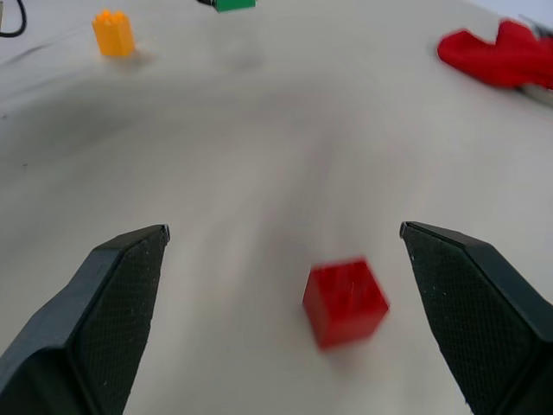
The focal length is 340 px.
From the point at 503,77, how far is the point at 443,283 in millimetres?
438

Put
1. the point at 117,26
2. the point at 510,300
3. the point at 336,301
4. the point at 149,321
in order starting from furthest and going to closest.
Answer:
the point at 117,26
the point at 336,301
the point at 149,321
the point at 510,300

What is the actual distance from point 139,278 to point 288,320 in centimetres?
12.7

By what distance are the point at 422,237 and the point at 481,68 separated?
43.5cm

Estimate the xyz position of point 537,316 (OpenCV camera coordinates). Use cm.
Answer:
(4.6, 1.9, 5.8)

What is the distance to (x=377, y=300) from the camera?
0.525 feet

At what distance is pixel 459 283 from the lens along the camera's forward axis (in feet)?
0.24

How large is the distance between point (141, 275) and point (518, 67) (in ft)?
1.57

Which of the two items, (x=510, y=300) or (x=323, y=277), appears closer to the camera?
(x=510, y=300)

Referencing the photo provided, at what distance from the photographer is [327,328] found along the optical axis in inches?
6.43

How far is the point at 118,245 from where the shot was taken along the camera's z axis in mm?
76

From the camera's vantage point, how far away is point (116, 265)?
69 mm

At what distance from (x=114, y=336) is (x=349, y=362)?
0.14m

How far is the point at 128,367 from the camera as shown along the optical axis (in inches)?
2.79

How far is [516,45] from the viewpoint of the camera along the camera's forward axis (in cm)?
41.5

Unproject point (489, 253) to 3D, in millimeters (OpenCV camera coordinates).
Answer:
(46, 10, 71)

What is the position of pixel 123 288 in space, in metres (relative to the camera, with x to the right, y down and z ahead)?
(-0.031, 0.017, 0.070)

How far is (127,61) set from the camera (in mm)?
396

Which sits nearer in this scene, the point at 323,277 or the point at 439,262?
the point at 439,262

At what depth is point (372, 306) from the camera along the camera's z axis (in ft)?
0.52

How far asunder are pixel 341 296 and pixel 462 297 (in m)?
0.09

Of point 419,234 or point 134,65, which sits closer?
point 419,234

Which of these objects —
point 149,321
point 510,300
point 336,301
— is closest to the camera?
point 510,300
